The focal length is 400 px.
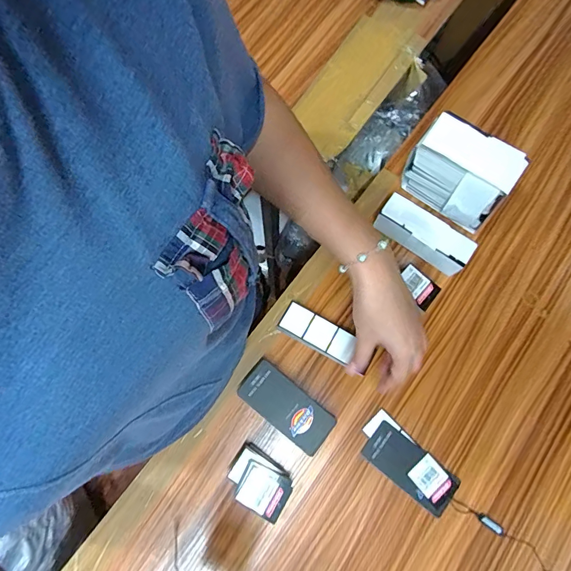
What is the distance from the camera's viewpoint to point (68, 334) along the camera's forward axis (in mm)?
177

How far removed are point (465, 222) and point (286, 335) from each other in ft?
0.925

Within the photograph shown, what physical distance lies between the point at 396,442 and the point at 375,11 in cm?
64.7

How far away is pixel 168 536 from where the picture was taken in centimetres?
43.8

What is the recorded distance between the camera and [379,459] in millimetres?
456

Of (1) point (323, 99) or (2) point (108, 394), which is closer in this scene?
(2) point (108, 394)

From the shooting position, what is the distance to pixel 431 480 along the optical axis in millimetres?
453

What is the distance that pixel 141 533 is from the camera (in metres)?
0.438

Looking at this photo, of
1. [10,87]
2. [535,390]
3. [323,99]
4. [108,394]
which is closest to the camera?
[10,87]

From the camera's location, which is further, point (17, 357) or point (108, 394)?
point (108, 394)

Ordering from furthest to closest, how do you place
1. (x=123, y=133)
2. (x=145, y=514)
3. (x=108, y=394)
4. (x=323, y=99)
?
(x=323, y=99) → (x=145, y=514) → (x=108, y=394) → (x=123, y=133)

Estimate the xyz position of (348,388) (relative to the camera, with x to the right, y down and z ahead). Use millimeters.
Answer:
(76, 124, 478)

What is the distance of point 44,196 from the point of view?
0.481ft

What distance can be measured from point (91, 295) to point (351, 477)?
0.382 meters

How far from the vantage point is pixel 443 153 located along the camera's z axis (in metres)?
0.456

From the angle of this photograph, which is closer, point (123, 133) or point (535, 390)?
point (123, 133)

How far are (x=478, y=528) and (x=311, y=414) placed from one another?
22.5 cm

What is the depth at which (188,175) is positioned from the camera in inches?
7.13

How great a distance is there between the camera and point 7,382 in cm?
17.1

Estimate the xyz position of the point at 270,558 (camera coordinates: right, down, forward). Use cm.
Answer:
(-1.6, 29.6, 42.9)

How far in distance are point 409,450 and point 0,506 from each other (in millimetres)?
403

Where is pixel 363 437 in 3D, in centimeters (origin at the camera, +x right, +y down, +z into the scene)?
(9.1, 17.8, 46.4)
